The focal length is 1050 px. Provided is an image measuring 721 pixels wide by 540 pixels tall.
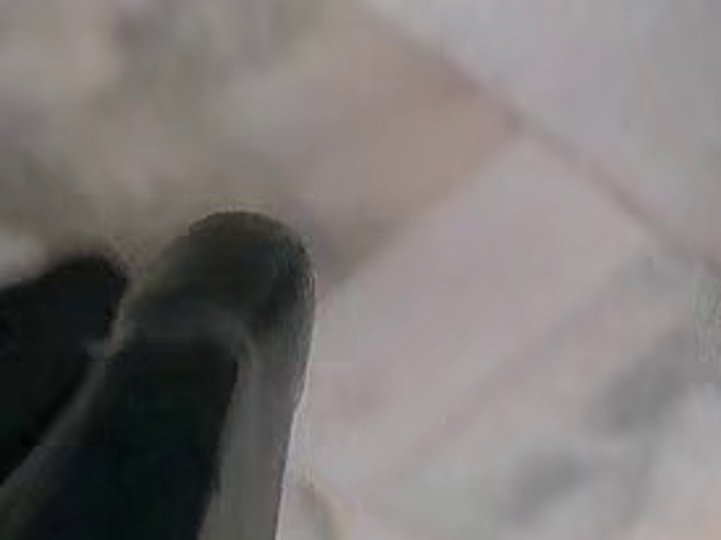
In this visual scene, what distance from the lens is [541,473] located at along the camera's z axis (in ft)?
2.292

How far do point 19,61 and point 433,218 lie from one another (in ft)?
0.948

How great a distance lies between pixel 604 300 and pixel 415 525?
0.701 feet

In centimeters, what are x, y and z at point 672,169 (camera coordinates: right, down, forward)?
(18.5, -5.9, 61.1)

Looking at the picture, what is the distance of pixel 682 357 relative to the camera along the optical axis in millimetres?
647

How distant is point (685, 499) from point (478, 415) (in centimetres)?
14.6

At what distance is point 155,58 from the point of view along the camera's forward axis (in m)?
0.672

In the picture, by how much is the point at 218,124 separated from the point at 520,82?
19.3cm

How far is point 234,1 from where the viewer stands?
2.118ft

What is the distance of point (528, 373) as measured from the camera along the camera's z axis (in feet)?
2.219

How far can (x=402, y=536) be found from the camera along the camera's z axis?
0.743m

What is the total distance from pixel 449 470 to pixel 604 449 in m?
0.105

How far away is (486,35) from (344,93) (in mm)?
94

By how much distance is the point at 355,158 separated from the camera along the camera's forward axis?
2.160 feet

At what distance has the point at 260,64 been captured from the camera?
2.147ft

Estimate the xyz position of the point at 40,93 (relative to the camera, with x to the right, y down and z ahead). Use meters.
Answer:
(-0.207, -0.115, 0.702)

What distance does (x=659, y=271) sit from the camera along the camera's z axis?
0.633 m

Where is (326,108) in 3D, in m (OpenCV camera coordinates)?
(-0.020, -0.099, 0.653)
